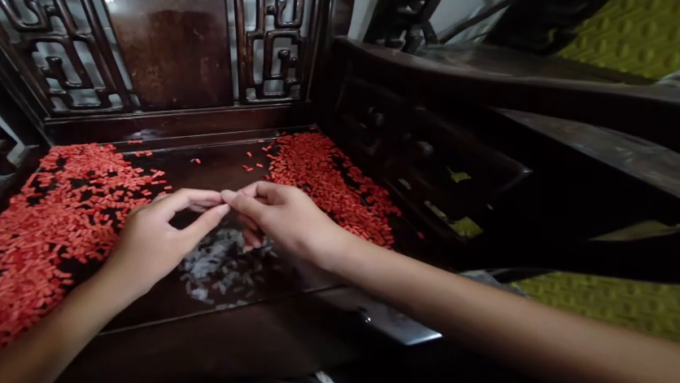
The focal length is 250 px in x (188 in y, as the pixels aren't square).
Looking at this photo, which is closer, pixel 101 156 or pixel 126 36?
pixel 126 36

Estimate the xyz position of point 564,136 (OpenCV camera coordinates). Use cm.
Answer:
(19.3, -7.1, 30.8)

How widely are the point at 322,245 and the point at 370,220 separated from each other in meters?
0.195

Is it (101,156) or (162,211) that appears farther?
(101,156)

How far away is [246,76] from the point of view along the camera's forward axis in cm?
40.4

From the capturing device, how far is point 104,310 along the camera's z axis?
16.9 cm

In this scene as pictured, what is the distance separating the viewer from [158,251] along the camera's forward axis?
0.192 m

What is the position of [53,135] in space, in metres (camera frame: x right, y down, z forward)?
(-0.525, -0.134, 0.322)

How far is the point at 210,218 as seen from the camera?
231 millimetres

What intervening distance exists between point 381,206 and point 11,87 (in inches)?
24.68

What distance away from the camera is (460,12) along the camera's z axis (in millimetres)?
604

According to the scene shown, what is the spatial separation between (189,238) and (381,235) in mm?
254

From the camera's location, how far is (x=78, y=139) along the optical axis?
1.149 ft

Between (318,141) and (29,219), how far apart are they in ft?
1.648

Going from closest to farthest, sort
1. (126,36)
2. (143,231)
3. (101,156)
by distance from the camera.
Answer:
(143,231)
(126,36)
(101,156)

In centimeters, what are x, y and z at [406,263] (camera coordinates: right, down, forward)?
(4.0, 6.3, 20.7)

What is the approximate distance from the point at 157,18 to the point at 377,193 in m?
0.481

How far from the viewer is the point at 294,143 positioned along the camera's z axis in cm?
51.1

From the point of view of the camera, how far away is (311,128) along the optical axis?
1.850 ft

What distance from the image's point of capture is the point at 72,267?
0.743 ft

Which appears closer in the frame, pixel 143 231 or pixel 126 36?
pixel 143 231

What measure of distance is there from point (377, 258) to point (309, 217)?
0.205 feet

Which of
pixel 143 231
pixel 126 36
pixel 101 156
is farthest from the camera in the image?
pixel 101 156
